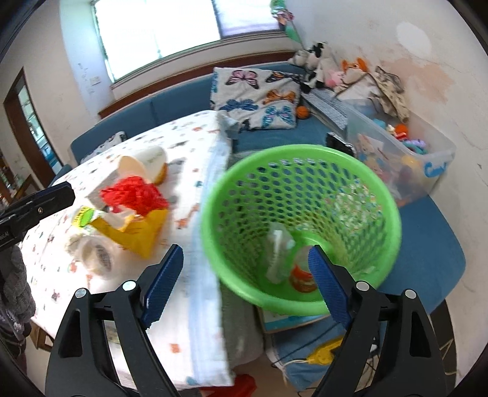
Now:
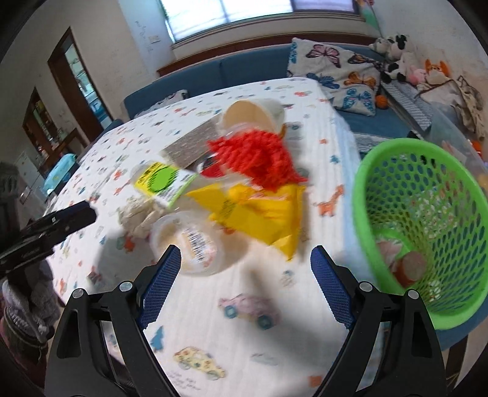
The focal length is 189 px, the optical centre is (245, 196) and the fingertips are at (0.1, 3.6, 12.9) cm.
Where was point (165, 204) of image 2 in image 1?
[87, 234]
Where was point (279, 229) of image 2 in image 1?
[138, 240]
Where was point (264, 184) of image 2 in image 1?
[139, 213]
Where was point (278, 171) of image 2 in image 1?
[142, 202]
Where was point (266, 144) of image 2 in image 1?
[132, 186]
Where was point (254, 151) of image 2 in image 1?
[124, 192]
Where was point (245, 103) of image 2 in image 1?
[126, 157]
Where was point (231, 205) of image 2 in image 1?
[108, 227]
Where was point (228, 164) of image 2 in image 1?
[109, 203]
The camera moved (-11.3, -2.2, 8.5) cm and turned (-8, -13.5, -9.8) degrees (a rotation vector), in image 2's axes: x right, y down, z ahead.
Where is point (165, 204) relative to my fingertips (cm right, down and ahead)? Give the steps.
In image 1: (87, 234)
Lens distortion: too large to triangulate
Estimated depth ≈ 18.8 cm
Right of the camera ≈ -8.5 cm
Down from the camera ≈ 0.8 cm
Offset = (right, down, depth) − fingertips = (-8.5, 0.8, 18.8) − (0.1, 3.6, 12.9) = (-8.6, -2.8, 5.9) cm
Would the fingertips close on that exact spot? no
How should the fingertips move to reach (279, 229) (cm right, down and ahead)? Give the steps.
In image 1: (138, 240)
Lens distortion: too large to triangulate
Estimated depth ≈ 13.9 cm
Right of the camera = (x − centre x) × depth ÷ focal length = (279 − 245) × 13.9 ÷ 189 = 2.5 cm
Down from the camera = (y − centre y) × depth ÷ focal length = (229 − 196) × 13.9 ÷ 189 = 2.4 cm
Offset = (right, down, depth) − fingertips = (2.5, 2.4, 13.9) − (0.1, 3.6, 12.9) = (2.4, -1.2, 1.0) cm
Would the fingertips close on that exact spot? maybe
